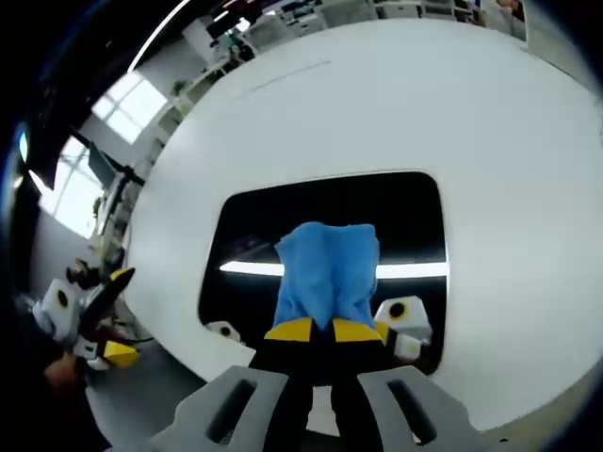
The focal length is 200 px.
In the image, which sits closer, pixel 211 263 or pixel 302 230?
pixel 302 230

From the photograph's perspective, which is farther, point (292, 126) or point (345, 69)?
point (345, 69)

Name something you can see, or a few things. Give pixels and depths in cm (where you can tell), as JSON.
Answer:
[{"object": "mirror", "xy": [273, 221]}, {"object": "blue cloth", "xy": [327, 264], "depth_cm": 11.3}]

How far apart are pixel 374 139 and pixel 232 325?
23.1 cm

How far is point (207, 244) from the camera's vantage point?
22.4 centimetres

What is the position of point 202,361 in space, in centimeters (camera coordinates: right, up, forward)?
(-12.5, -14.8, 16.3)

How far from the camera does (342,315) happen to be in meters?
0.104

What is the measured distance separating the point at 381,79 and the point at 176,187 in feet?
1.434

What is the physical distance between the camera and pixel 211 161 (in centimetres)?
31.3

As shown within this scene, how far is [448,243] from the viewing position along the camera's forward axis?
121 millimetres

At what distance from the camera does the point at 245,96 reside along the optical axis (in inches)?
16.13

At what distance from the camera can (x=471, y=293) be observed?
0.330 feet

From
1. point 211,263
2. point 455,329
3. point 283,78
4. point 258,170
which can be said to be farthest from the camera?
point 283,78

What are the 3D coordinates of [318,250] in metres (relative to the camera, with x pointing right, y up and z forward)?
(0.004, -0.011, 0.115)

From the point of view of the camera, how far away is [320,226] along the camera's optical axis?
0.399ft

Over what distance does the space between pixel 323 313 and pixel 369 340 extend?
0.030 metres

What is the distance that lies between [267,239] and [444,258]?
14.8 cm

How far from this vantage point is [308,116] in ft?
0.809
